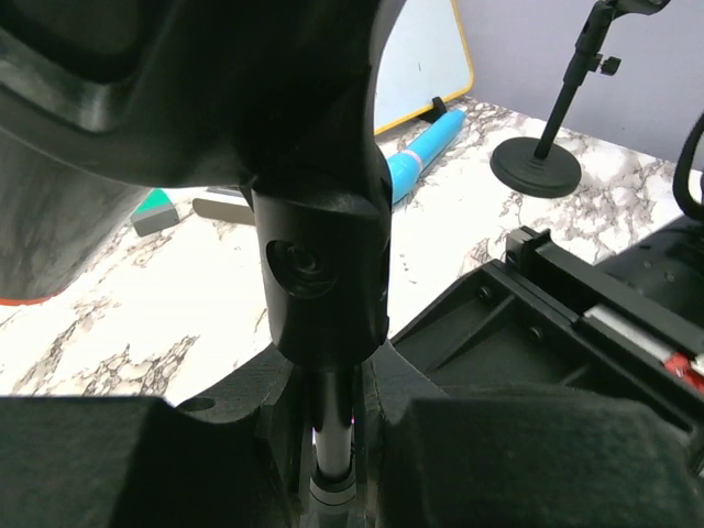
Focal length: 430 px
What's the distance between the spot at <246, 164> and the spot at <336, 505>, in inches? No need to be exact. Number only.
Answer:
4
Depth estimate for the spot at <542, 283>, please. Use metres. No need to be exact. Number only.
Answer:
0.18
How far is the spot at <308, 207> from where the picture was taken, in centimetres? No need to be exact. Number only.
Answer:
6
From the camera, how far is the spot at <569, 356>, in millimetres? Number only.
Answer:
157
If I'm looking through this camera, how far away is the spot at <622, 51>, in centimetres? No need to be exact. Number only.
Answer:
57
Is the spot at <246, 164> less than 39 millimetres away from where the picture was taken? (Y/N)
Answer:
N.
